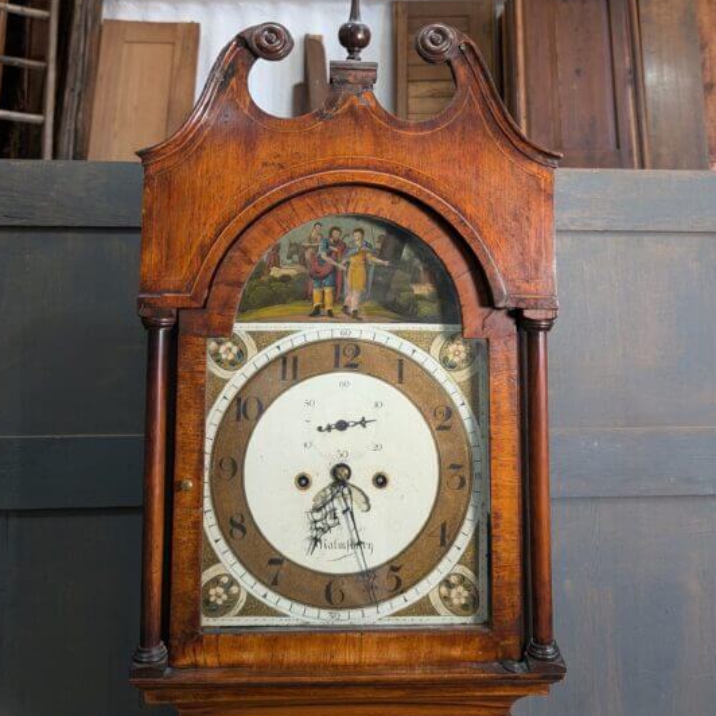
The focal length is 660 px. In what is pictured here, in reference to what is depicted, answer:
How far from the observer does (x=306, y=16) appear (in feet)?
6.23

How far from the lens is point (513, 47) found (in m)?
1.76

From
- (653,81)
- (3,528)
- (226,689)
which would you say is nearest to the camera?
(226,689)

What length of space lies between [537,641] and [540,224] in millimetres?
606

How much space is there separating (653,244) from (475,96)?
2.51 feet

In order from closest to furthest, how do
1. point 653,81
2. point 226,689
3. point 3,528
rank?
point 226,689 < point 3,528 < point 653,81

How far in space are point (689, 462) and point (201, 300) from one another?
1153 millimetres

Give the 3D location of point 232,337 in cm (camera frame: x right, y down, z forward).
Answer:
(-19, -3, 97)

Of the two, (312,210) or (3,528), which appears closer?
(312,210)

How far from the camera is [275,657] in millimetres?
920

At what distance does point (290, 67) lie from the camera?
6.18 feet

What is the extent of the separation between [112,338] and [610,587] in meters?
1.24

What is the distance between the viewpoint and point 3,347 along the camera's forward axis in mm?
1426

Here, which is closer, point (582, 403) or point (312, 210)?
point (312, 210)

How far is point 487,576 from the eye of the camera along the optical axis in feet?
3.15

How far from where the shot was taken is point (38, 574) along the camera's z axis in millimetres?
1387

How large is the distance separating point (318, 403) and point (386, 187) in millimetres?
333

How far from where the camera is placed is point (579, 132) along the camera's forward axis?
68.3 inches

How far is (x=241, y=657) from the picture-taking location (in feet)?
3.01

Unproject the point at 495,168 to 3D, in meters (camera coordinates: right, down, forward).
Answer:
(0.21, -0.28, 0.99)

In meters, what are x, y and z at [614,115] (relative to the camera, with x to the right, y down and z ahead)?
(0.67, -0.64, 1.74)

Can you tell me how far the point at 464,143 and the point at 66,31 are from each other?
1.34 meters
